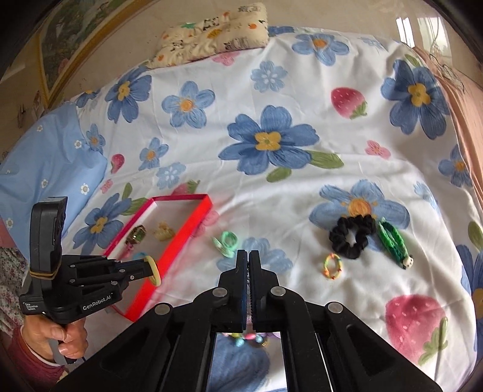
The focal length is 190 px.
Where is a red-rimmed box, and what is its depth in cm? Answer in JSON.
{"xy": [150, 214], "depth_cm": 45.6}
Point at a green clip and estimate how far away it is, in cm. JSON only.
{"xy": [227, 244], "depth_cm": 28.9}
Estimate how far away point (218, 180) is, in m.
0.443
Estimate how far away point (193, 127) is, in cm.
55.3
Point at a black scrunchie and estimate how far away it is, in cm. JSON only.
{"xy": [364, 223], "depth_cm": 22.2}
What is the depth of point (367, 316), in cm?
15.2
